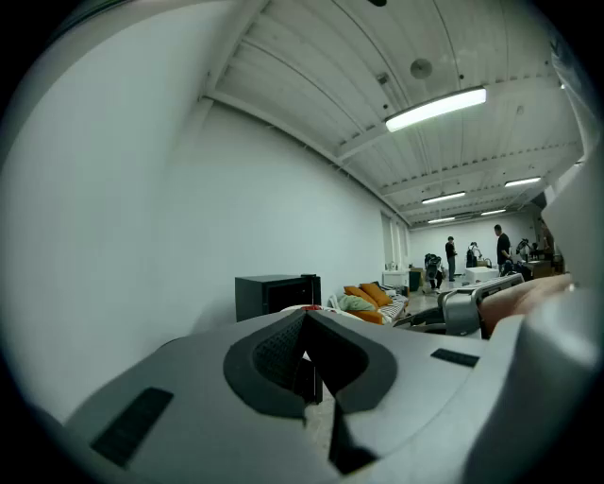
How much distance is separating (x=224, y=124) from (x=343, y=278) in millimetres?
2433

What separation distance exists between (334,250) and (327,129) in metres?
1.70

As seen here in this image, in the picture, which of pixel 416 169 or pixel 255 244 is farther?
pixel 416 169

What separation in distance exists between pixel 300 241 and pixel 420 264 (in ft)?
19.62

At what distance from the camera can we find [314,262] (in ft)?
5.53

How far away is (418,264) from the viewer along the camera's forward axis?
497.7cm

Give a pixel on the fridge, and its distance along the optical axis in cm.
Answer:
[276,293], 97.7 cm

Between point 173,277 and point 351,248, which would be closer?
point 173,277

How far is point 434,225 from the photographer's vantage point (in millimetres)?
4679

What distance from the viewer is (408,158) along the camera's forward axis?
81.66 inches

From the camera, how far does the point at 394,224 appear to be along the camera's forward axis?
4.46m

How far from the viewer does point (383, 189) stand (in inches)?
125.22

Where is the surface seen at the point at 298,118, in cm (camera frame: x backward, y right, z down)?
(-148.8, -7.0, -154.6)

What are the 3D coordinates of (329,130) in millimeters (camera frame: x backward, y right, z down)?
(-1692, 357, -1529)

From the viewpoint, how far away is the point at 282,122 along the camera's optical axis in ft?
4.47

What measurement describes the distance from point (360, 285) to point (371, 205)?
1872 mm

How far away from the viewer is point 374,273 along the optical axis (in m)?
2.81

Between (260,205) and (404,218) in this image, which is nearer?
(260,205)
